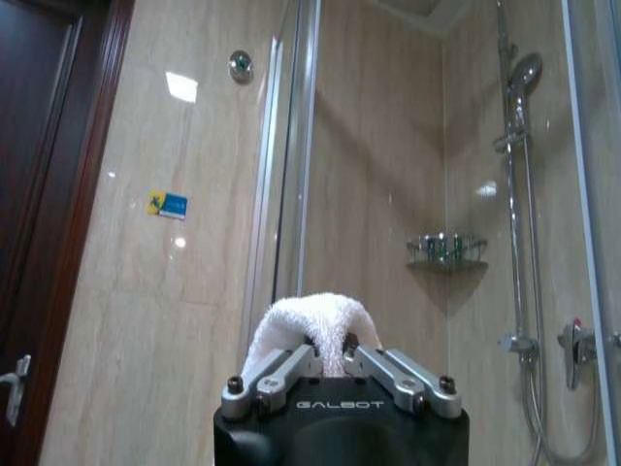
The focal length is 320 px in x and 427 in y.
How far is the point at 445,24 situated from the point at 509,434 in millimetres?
1410

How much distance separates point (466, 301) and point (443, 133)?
2.087 ft

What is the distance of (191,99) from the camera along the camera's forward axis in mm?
1160

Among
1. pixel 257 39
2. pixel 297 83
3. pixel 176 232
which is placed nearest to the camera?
pixel 297 83

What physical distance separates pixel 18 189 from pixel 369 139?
50.78 inches

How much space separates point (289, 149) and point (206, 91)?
22.21 inches

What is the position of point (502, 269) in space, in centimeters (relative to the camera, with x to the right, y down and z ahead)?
(68.7, 9.3, 114.7)

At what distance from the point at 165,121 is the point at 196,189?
0.216 m

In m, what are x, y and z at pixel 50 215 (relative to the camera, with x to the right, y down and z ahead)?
(-0.883, -0.051, 1.041)

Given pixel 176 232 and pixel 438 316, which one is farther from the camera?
pixel 438 316

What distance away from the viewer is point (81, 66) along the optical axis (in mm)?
1149

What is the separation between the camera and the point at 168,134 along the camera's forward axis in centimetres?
111.5

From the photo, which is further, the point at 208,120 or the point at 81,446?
the point at 208,120

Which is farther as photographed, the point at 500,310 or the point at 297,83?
the point at 500,310

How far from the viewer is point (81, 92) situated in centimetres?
113.4

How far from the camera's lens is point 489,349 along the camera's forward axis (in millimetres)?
1126

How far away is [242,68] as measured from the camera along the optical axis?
4.020 feet

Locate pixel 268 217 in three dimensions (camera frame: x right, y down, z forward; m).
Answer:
(-0.167, -0.048, 1.133)

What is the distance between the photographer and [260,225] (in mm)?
1133

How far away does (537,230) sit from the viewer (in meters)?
1.052

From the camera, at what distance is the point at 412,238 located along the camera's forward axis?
1.381 m

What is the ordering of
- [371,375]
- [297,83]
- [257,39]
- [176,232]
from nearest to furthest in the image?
[371,375] → [297,83] → [176,232] → [257,39]

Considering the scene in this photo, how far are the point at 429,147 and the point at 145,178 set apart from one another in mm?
1218
